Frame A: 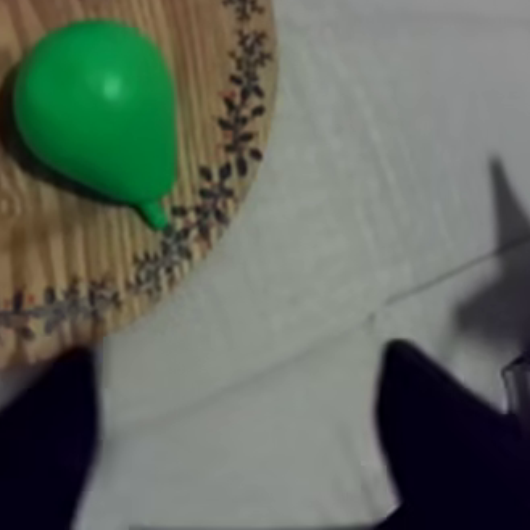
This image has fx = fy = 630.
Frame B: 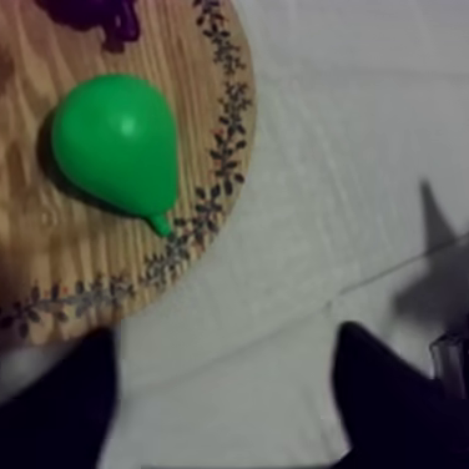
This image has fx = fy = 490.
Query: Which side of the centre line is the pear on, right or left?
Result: left
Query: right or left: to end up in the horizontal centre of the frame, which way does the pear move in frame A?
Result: right
